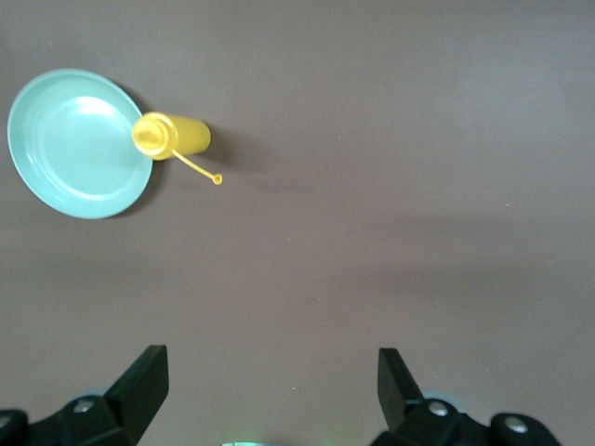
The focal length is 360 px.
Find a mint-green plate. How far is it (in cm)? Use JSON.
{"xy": [79, 142], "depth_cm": 50.8}
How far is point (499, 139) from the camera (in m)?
0.502
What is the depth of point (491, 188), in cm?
51.9
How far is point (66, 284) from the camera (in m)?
0.569
